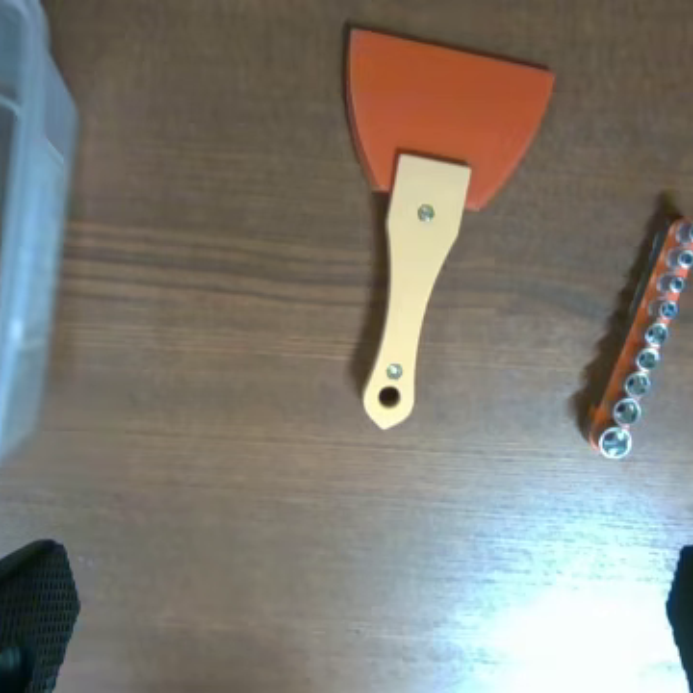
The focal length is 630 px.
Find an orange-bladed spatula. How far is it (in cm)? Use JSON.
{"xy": [445, 104], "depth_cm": 29.3}
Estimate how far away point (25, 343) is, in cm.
29.5
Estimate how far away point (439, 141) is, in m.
0.294
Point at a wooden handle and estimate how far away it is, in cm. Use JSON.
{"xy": [430, 181], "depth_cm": 29.0}
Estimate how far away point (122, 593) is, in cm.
33.1
